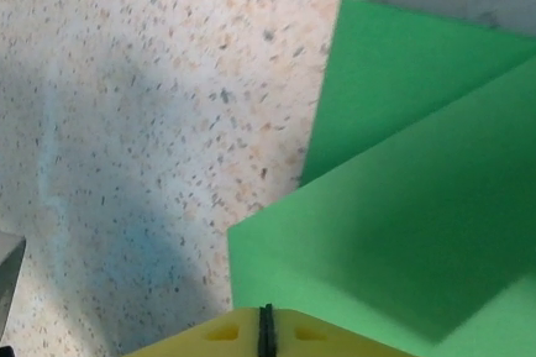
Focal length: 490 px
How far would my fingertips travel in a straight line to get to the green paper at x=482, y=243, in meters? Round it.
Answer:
0.05
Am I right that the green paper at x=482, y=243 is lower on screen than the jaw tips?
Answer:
no
